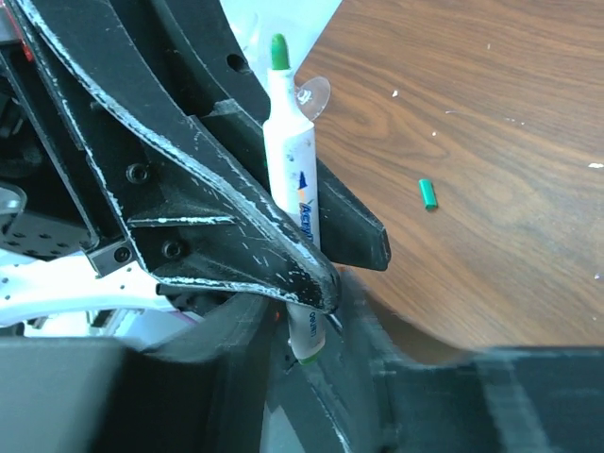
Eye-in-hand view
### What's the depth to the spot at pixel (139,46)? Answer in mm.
117 millimetres

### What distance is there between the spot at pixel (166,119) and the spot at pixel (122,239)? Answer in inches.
2.3 inches

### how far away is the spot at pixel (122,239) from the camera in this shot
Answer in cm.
13.9 centimetres

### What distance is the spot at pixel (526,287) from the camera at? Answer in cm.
29.6 centimetres

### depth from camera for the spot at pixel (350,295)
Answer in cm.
11.0 centimetres

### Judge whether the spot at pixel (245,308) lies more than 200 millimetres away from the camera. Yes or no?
No

